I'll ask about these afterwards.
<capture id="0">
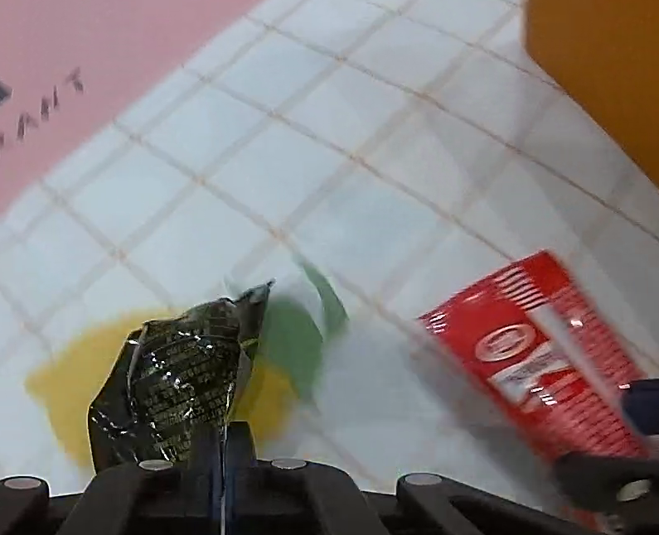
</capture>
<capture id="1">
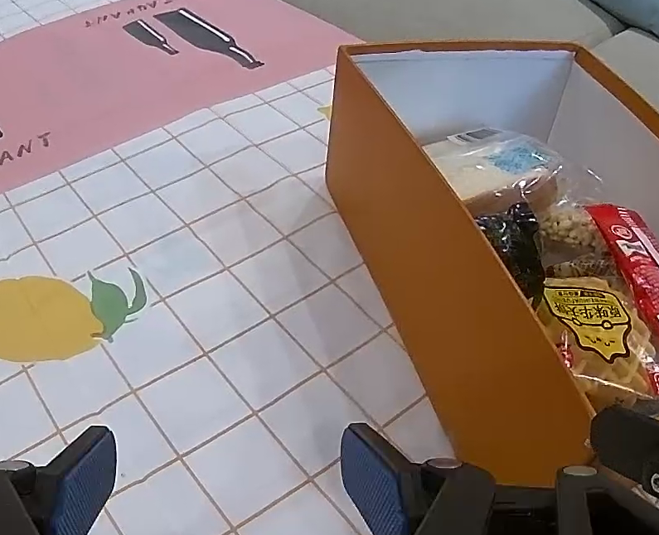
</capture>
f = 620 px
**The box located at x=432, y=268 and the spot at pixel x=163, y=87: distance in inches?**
14

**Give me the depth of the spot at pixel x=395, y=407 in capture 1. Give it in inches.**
13

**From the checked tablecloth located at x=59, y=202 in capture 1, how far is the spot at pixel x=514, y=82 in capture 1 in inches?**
14

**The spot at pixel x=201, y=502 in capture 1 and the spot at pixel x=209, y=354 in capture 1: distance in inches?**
4

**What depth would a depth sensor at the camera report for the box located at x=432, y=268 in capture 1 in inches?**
12

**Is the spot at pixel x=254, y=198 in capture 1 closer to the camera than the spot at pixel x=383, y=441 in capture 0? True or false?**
false

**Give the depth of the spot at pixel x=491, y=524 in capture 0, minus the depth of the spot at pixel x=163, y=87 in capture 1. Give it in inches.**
-18

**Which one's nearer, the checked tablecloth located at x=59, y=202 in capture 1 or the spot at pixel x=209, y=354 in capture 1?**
spot at pixel x=209, y=354 in capture 1

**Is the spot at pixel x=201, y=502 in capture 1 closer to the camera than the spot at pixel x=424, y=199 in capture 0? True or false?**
false

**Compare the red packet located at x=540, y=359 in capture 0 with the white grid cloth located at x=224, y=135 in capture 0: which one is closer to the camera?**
red packet

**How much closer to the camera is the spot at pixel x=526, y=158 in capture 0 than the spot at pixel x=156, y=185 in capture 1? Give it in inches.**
8

